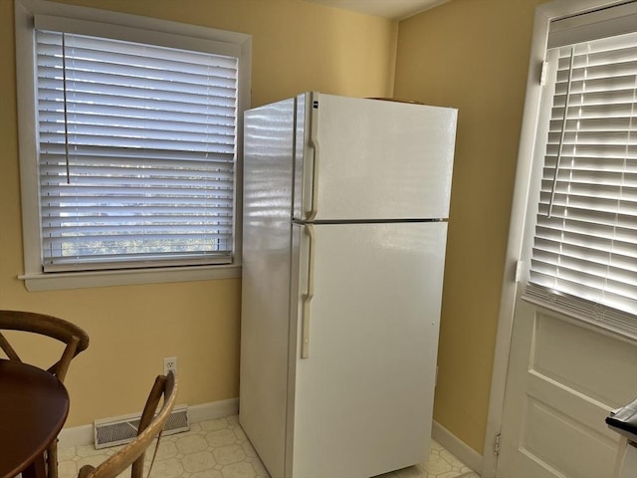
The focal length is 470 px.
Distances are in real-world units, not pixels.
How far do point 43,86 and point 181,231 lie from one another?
89 centimetres

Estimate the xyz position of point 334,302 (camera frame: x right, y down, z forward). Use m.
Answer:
(0.07, 0.26, 1.92)

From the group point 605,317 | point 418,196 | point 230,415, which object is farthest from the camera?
point 230,415

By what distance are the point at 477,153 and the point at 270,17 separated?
4.22 feet

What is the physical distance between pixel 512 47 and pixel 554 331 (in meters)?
1.24

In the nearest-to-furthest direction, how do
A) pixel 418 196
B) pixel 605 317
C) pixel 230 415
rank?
pixel 605 317
pixel 418 196
pixel 230 415

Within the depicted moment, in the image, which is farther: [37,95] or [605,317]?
[37,95]

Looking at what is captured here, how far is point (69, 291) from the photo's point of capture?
88.1 inches

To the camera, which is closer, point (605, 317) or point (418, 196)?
point (605, 317)

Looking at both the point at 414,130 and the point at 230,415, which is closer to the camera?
the point at 414,130

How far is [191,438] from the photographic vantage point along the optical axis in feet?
8.10

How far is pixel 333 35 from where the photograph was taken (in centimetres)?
264

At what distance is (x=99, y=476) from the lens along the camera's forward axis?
0.91 m

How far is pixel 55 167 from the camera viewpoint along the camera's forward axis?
216cm

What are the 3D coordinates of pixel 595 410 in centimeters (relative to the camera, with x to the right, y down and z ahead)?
(105, 65, 178)

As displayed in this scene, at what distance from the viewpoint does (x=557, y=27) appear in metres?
1.83

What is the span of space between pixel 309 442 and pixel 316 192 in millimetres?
1042

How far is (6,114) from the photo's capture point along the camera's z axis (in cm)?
204

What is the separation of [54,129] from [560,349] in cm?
240

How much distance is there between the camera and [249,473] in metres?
2.22

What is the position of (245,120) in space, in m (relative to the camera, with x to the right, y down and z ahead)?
(-0.37, -0.60, 2.38)

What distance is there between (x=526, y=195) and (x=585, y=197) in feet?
0.91

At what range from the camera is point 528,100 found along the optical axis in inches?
77.4
